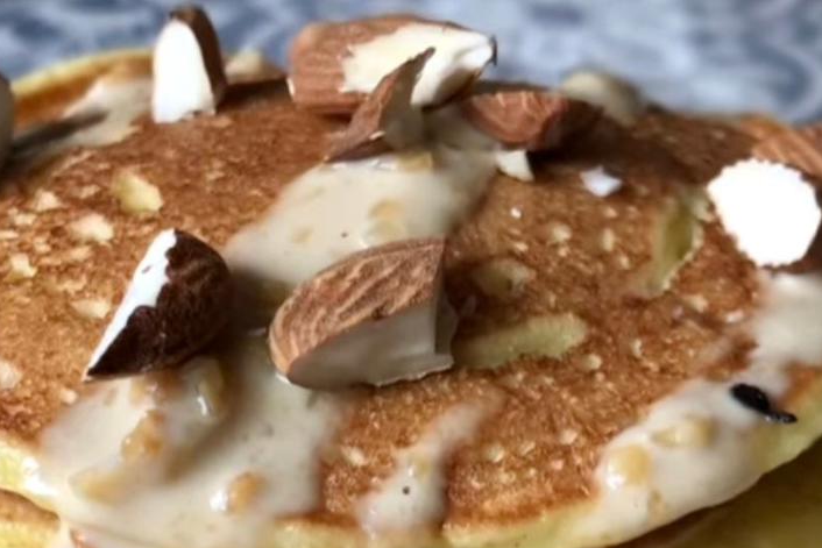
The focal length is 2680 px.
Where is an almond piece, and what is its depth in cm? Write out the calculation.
Position in the image: (380, 52)
Opposite edges: (290, 69), (495, 50)
Size in pixels = sqrt((495 - 290)^2 + (69 - 50)^2) = 206 px
Real size ≈ 2.0 cm
Depth = focal length * real size / size in pixels = 2680 * 2.0 / 206 = 26.0 cm
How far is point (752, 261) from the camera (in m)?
0.246
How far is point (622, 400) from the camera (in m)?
0.229
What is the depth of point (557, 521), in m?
0.221
